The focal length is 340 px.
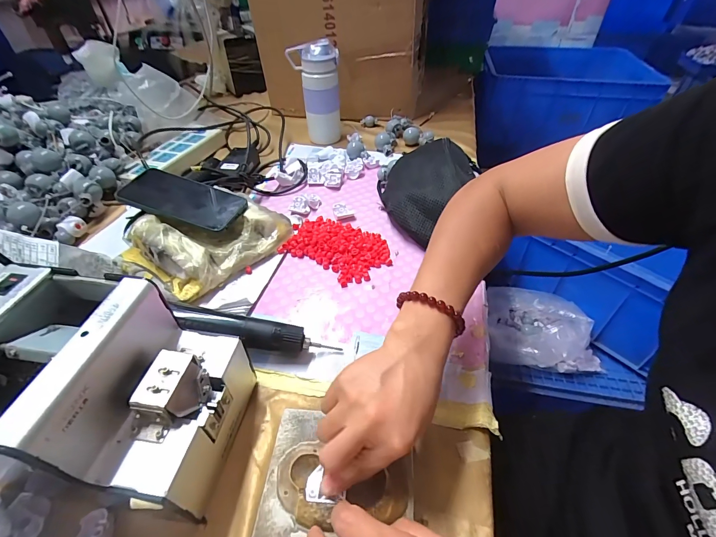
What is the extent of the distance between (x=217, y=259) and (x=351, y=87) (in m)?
0.628

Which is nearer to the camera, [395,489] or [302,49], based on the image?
[395,489]

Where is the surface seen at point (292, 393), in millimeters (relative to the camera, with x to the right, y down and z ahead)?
(-66, 127, 347)

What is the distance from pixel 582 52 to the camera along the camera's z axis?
6.224ft

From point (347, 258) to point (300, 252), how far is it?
7.1 centimetres

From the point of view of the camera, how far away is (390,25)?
80.2cm

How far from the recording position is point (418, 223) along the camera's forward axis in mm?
491

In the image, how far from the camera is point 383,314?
42.0 cm

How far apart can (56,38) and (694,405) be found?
191.9 centimetres

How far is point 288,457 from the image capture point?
0.927 ft

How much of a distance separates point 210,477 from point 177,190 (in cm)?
39.7

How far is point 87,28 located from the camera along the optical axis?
1.308 metres

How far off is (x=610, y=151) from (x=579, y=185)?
0.094 ft

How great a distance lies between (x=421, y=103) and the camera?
1010 millimetres

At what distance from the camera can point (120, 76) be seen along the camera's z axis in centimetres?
107.8

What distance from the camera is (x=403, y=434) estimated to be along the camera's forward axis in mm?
226

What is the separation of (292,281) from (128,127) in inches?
27.63

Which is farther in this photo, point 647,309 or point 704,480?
point 647,309

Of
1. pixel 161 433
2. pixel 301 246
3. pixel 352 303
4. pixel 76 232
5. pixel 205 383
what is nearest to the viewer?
pixel 161 433

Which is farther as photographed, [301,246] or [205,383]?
[301,246]

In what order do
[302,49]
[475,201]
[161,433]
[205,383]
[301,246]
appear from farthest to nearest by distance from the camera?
[302,49] → [301,246] → [475,201] → [205,383] → [161,433]

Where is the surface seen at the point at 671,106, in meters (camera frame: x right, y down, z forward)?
(0.200, -0.103, 0.219)

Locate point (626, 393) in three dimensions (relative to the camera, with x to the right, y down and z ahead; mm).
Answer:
(597, 279, 763)
